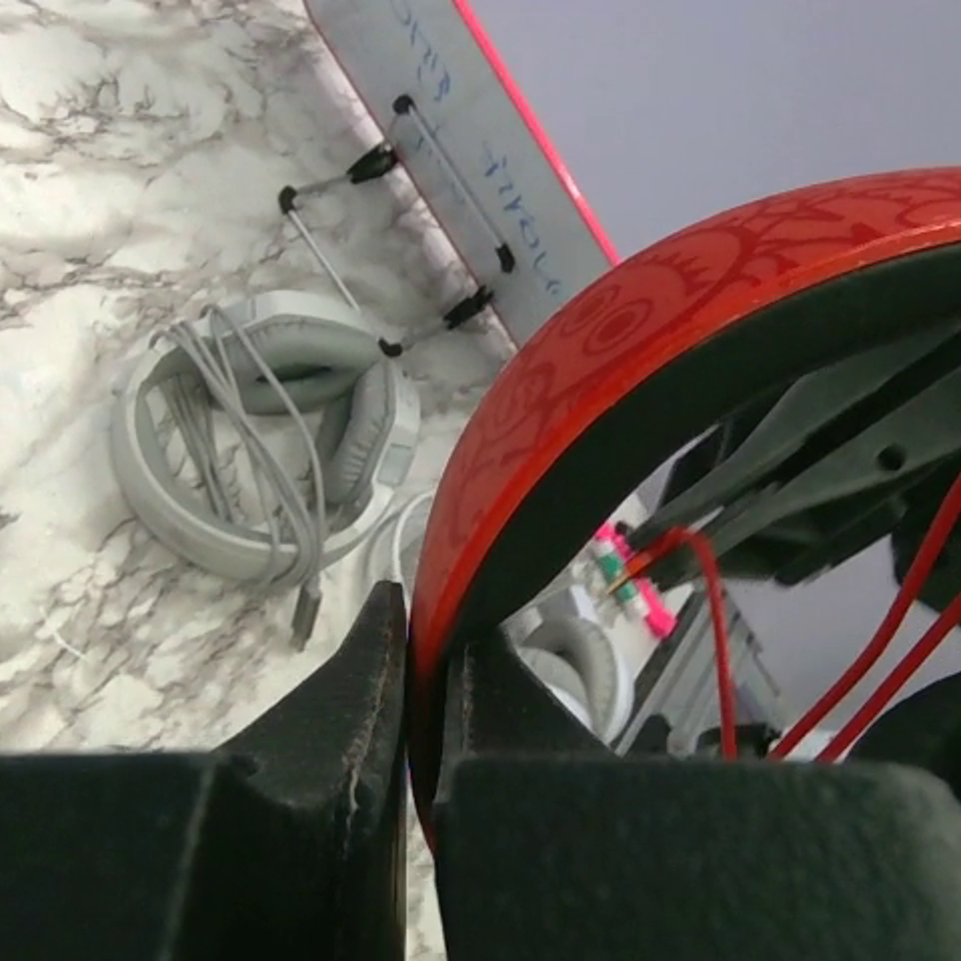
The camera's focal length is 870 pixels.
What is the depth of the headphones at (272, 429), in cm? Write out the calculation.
True size ≈ 19.2 cm
Edges: (141, 522), (383, 352)
Size in the image = √((383 - 141)² + (522 - 352)²) = 296 px
Distance from the camera = focal length × true size / size in the image = 870 × 19.2 / 296 = 56.4 cm
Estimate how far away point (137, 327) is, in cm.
56.1
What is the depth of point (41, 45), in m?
0.587
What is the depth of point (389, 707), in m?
0.091
